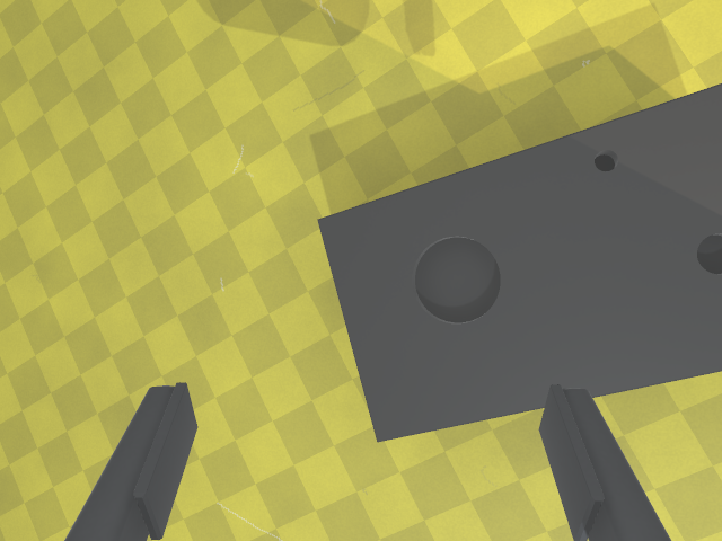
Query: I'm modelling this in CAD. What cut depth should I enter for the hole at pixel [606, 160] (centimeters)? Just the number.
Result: 0.6
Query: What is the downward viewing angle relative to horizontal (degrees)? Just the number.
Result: 73
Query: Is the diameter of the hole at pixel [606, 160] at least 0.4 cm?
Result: Yes.
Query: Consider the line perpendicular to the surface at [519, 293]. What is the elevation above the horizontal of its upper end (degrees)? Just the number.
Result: 90
